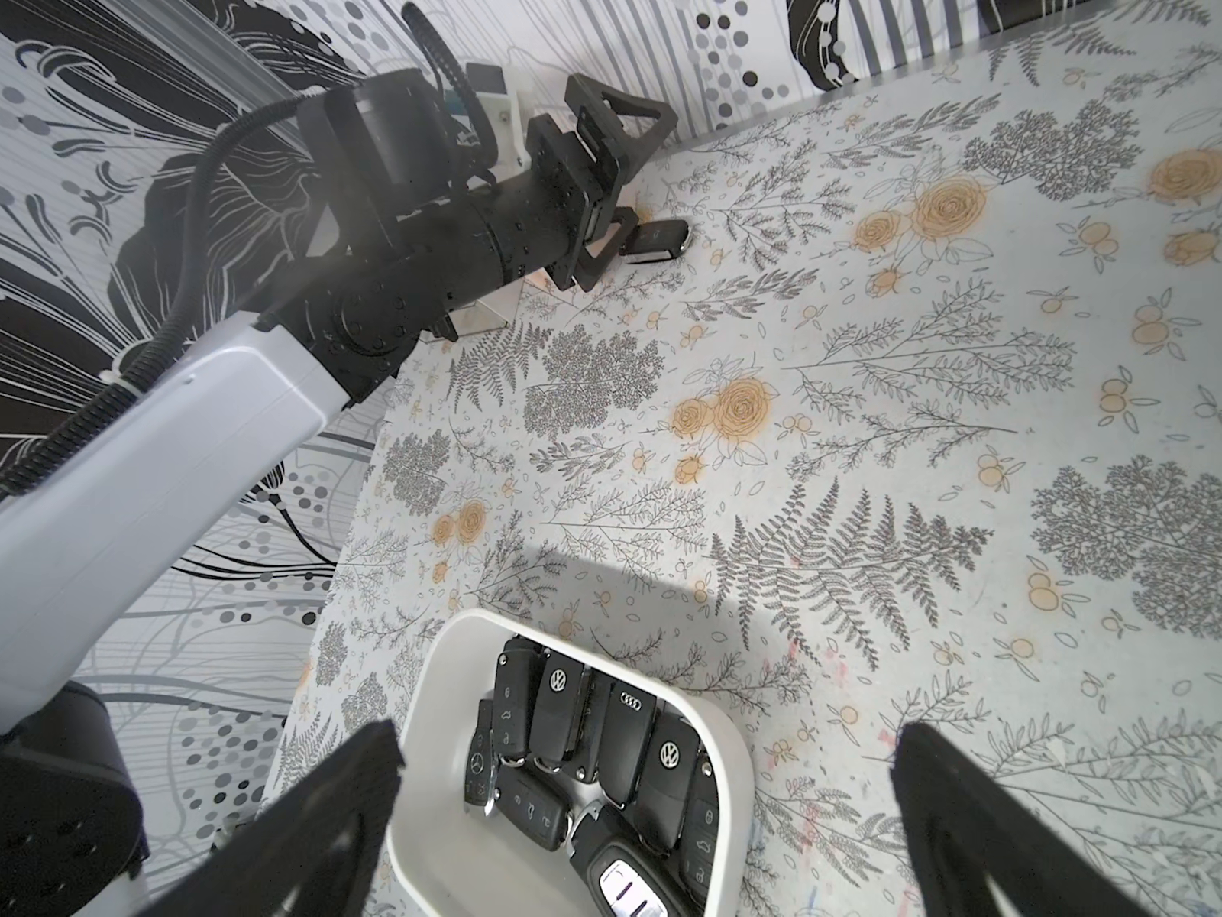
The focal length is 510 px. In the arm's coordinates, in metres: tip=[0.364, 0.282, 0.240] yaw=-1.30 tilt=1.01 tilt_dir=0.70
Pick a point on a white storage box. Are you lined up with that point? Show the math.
White storage box: pixel (471, 867)
Spot straight below the gripper: (881, 723)
Error right in the picture ≈ -0.288 m
Error up in the picture ≈ -0.094 m
Picture right, in the arm's axes = (cos(yaw), sin(yaw)) = (cos(-1.30), sin(-1.30)) = (0.267, -0.964)
Picture up, in the arm's axes = (-sin(yaw), cos(yaw)) = (0.964, 0.267)
Move = error right × picture right + error up × picture up = -0.288 × (0.267, -0.964) + (-0.094) × (0.964, 0.267) = (-0.168, 0.253) m
New position = tip + move = (0.364, 0.282) + (-0.168, 0.253) = (0.196, 0.535) m
Length of the move = √((-0.168)² + 0.253²) = 0.304 m
Lined up (within 0.02 m)? 0.304 ≥ 0.02, so no
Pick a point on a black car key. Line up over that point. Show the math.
Black car key: pixel (614, 766)
Spot straight below the gripper: (881, 723)
Error right in the picture ≈ -0.157 m
Error up in the picture ≈ -0.026 m
Picture right, in the arm's axes = (cos(yaw), sin(yaw)) = (cos(-1.30), sin(-1.30)) = (0.267, -0.964)
Picture up, in the arm's axes = (-sin(yaw), cos(yaw)) = (0.964, 0.267)
Move = error right × picture right + error up × picture up = -0.157 × (0.267, -0.964) + (-0.026) × (0.964, 0.267) = (-0.067, 0.144) m
New position = tip + move = (0.364, 0.282) + (-0.067, 0.144) = (0.297, 0.426) m
Length of the move = √((-0.067)² + 0.144²) = 0.159 m
Lined up already (within 0.02 m)? 0.159 ≥ 0.02, so no
